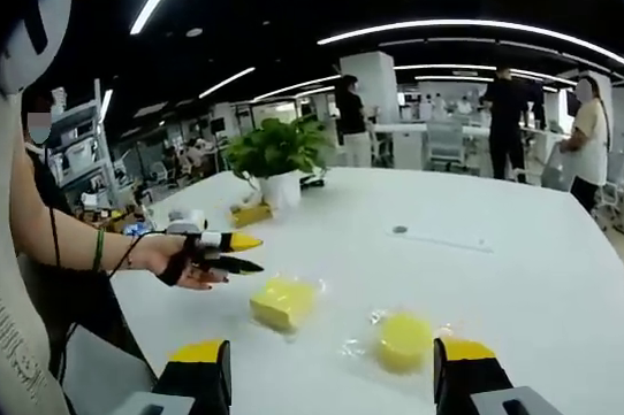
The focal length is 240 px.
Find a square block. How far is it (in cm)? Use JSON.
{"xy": [283, 301], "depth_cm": 37.8}
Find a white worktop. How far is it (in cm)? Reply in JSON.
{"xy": [515, 264], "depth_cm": 40.9}
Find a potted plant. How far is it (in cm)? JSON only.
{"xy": [279, 154], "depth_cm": 72.4}
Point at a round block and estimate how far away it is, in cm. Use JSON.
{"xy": [403, 342], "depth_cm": 28.2}
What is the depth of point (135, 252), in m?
0.291
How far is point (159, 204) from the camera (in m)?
1.379
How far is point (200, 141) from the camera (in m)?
4.961
